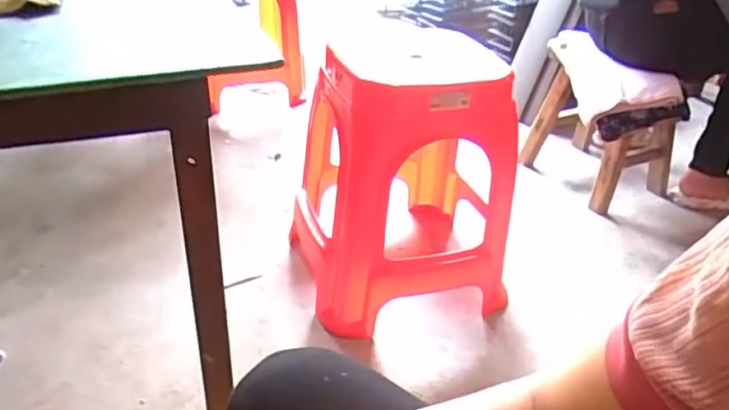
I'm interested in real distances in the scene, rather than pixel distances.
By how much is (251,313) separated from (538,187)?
0.925 metres

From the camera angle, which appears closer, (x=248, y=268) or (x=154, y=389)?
(x=154, y=389)

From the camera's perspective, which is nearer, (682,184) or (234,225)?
(234,225)

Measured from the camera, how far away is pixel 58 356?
1.028m

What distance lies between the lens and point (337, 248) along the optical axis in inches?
44.59

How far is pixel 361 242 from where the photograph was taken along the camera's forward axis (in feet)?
3.704

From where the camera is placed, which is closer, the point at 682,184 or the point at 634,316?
the point at 634,316

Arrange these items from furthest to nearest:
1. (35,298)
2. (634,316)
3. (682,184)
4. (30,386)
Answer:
(682,184), (35,298), (30,386), (634,316)

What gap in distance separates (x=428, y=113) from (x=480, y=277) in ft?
1.180

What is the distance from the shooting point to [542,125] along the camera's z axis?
5.609 feet

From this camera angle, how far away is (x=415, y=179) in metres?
1.459

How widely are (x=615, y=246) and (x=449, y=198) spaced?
1.394 ft

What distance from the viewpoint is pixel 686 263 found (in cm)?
29.0

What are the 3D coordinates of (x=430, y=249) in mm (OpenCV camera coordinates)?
(162, 108, 1470)

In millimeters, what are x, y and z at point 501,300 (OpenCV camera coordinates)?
(274, 192, 1200)

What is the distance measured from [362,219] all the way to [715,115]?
1.146m

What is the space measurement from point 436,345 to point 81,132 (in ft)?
2.520

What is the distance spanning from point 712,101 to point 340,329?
4.219ft

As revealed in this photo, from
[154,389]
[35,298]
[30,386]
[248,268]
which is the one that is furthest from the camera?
[248,268]

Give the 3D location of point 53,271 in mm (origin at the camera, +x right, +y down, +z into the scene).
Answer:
(-622, 133, 1200)

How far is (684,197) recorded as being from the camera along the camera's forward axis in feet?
5.419

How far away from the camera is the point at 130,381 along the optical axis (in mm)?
1022

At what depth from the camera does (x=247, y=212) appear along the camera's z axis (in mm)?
1427
